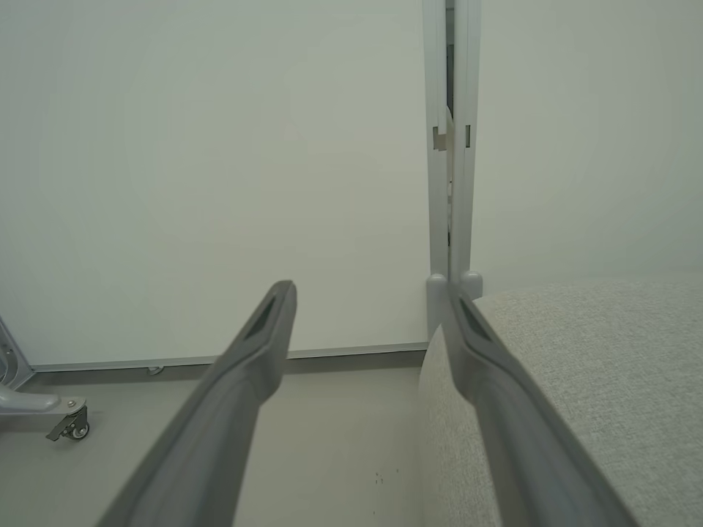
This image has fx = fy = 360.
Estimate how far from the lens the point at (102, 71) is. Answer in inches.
The camera is 22.1 inches from the point at (102, 71).
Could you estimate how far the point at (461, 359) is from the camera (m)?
Depth: 0.086 metres.
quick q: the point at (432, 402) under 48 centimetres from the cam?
Yes.
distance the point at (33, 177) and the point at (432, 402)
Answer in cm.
Close to 77.8 centimetres.
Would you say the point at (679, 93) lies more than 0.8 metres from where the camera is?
No.
